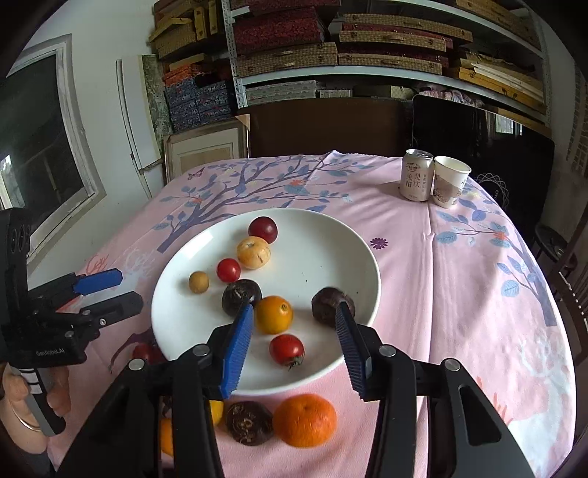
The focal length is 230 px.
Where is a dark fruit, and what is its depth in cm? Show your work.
Location: (327, 299)
Opposite edges: (313, 316), (349, 297)
Apparent size = √((349 - 313)² + (316 - 297)²) = 41 px
Physical size ≈ 3.9 cm
Depth = focal length × physical size / apparent size = 230 × 3.9 / 41 = 21.9 cm
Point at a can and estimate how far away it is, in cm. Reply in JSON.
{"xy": [417, 163], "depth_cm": 34.0}
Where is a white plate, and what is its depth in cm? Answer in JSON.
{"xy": [317, 253], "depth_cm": 29.1}
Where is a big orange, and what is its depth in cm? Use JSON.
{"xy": [305, 420], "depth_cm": 12.0}
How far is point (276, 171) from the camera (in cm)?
54.1
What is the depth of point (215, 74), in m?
1.135
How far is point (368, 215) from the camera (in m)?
0.363
